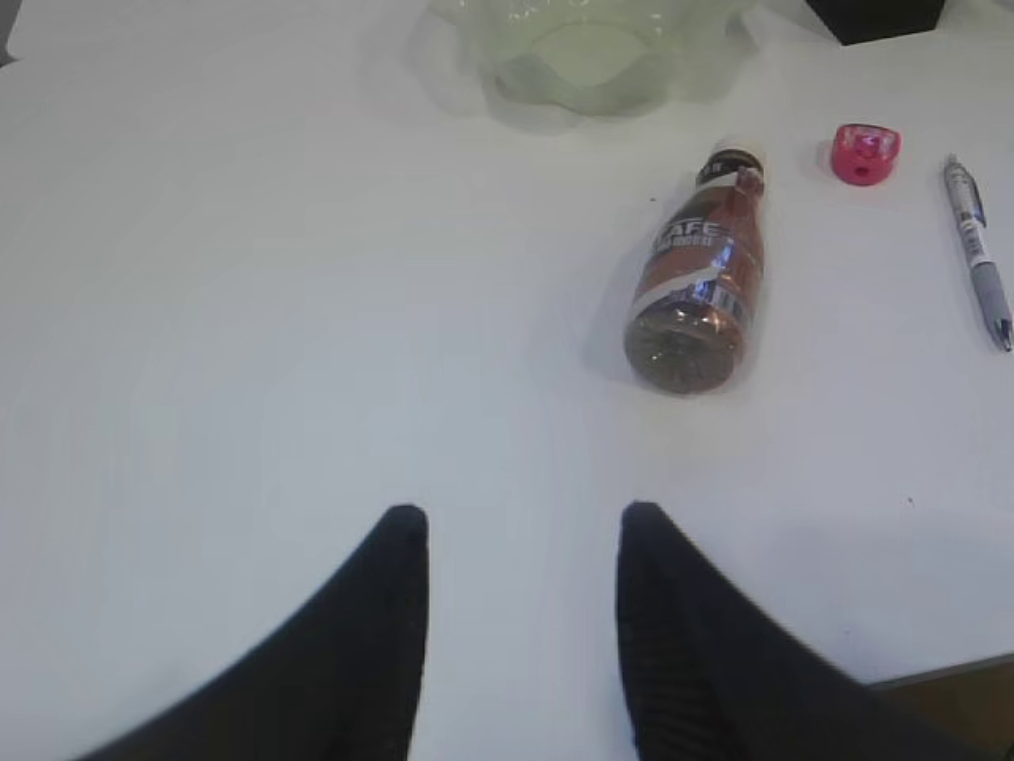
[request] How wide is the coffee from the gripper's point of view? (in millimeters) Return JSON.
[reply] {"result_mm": 55}
